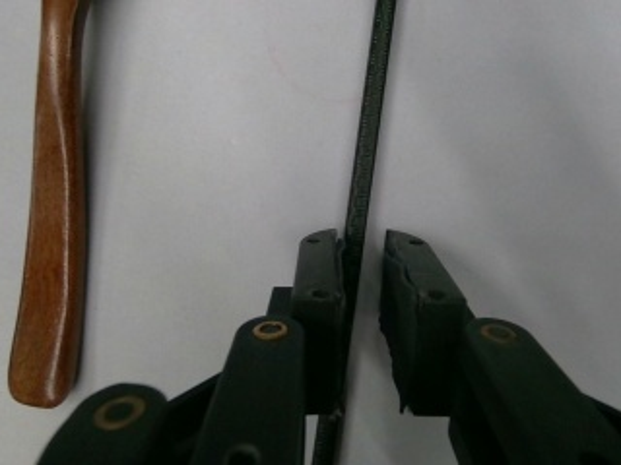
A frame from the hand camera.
camera depth of the point at (x=32, y=316) (millimetres): 111
distance from camera to the point at (x=517, y=130) (millimetres): 103
sensor-to-point at (x=150, y=155) distance (millimetres): 111
